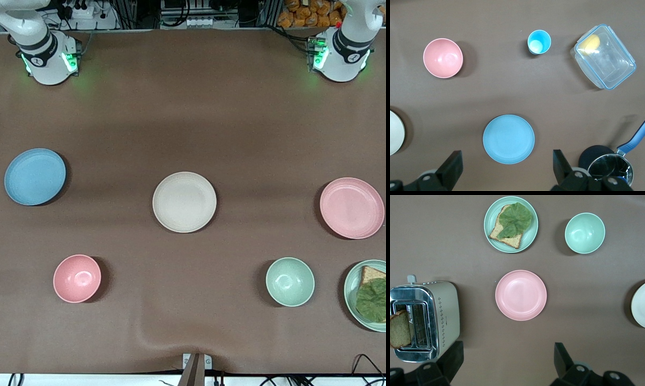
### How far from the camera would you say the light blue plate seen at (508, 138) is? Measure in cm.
61.0

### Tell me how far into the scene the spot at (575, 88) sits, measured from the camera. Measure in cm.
59.5

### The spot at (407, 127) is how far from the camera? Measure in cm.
60.1

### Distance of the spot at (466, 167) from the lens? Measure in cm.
62.4

